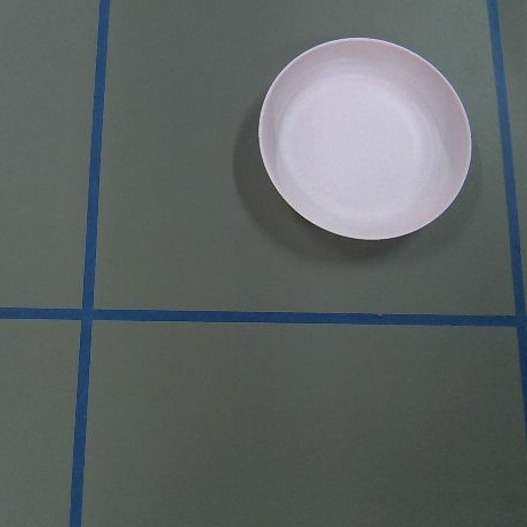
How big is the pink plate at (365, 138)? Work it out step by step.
Real size ≈ 20.0 cm
Edges: (288, 63), (440, 214)
Apparent size = √((440 - 288)² + (214 - 63)²) = 214 px
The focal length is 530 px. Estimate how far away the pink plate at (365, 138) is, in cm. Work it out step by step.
Depth = focal length · real size / apparent size = 530 · 20.0 / 214 = 49.5 cm
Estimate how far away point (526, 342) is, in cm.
49.0
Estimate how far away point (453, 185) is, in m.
0.496
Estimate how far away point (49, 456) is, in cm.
46.3
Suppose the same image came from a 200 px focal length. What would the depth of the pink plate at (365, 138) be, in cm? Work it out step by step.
Depth = focal length · real size / apparent size = 200 · 20.0 / 214 = 18.7 cm
